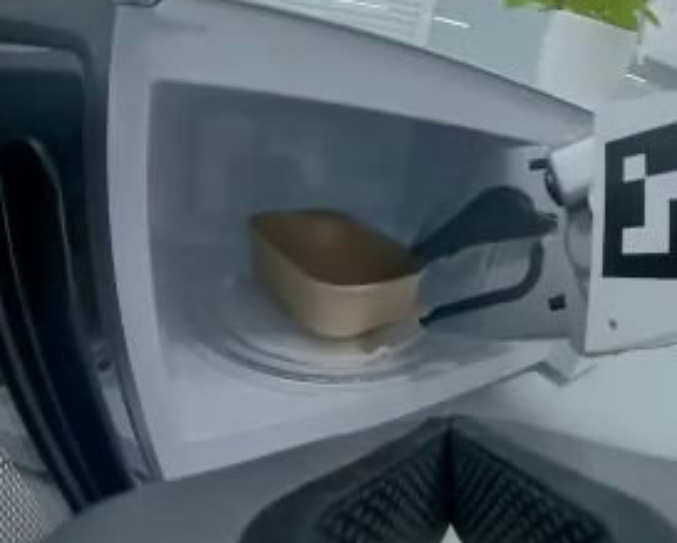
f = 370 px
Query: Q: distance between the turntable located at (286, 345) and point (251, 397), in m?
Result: Around 0.053 meters.
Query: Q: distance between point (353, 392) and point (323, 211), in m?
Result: Around 0.222 meters.
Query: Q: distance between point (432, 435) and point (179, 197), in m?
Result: Around 0.369 meters.
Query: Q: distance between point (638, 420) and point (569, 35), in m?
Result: Around 0.346 meters.
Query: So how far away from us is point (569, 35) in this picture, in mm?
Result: I'd say 199 millimeters.
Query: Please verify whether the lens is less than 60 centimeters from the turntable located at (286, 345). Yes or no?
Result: Yes.
